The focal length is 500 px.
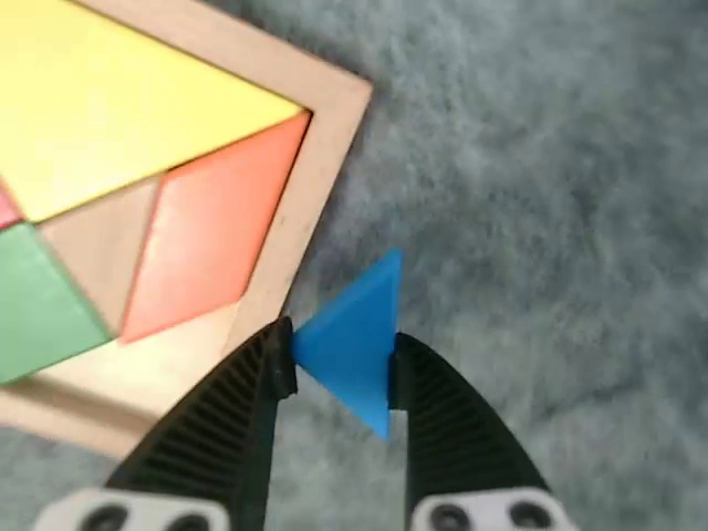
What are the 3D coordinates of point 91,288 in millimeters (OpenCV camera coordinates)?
(-67, 5, 123)

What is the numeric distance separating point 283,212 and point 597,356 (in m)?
0.098

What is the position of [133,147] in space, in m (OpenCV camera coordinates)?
(-0.051, -0.026, 0.109)

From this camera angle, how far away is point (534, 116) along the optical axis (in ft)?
0.385

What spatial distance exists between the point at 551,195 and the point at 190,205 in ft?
0.287

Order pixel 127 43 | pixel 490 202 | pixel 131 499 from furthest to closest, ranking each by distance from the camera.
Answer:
pixel 490 202 > pixel 127 43 > pixel 131 499

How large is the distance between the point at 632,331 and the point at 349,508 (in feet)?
0.337

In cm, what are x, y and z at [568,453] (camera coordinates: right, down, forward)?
(6.3, 5.8, 15.4)

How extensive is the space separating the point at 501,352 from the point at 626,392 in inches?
1.56

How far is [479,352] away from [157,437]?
0.292 feet

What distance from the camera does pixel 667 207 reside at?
126 mm

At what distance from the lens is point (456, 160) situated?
122mm

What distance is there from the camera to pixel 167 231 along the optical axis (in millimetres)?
117

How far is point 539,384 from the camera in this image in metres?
0.146

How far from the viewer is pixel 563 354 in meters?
0.143

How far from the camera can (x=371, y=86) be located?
10.6 centimetres

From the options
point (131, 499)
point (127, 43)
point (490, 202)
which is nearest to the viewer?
point (131, 499)

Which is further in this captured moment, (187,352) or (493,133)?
(187,352)

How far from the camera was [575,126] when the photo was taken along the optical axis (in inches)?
4.66

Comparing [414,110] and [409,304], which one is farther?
[409,304]

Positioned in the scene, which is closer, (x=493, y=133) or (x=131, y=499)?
(x=131, y=499)

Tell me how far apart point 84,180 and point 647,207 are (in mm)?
135

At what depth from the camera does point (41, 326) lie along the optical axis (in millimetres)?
126
